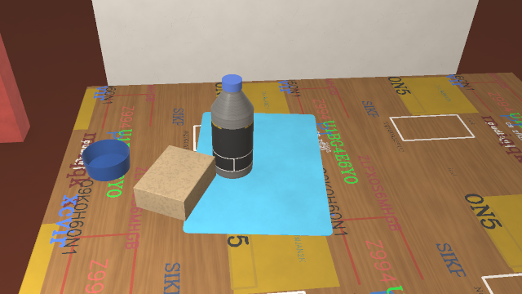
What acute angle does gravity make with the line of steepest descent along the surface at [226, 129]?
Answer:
0°
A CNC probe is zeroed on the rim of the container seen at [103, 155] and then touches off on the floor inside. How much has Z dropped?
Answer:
2.8 cm
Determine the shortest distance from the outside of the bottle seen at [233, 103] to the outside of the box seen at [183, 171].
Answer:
0.4 cm
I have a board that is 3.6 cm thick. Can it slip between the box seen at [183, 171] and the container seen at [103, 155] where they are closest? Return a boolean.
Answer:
true
